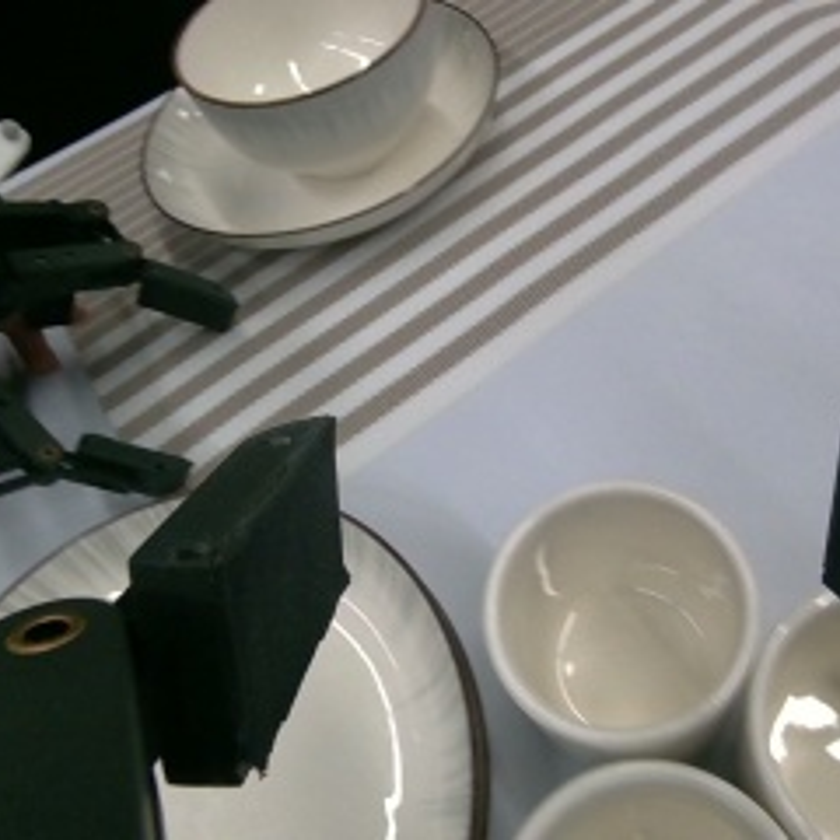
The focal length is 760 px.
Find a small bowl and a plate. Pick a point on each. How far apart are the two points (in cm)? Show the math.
Small bowl: at (621, 596), depth ≈ 23.6 cm
Plate: at (379, 771), depth ≈ 21.8 cm
Difference in the image plane ≈ 8.5 cm
Depth difference = 23.6 − 21.8 = 1.8 cm
Straight-line distance = √(difference in the image plane² + depth difference²) = √(8.5² + 1.8²) = 8.7 cm
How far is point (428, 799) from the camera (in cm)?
20.6
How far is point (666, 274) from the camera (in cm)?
31.3
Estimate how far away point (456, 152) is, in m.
0.330
